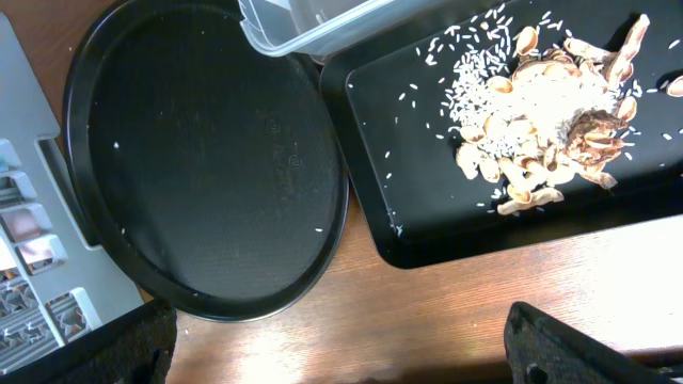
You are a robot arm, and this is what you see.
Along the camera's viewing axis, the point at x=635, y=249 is 27.4 centimetres out.
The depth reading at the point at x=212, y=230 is 40.2 centimetres.
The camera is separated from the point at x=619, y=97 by 24.6 centimetres.
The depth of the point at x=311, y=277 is 35.8 centimetres.
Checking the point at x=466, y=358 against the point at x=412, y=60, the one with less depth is the point at x=412, y=60.
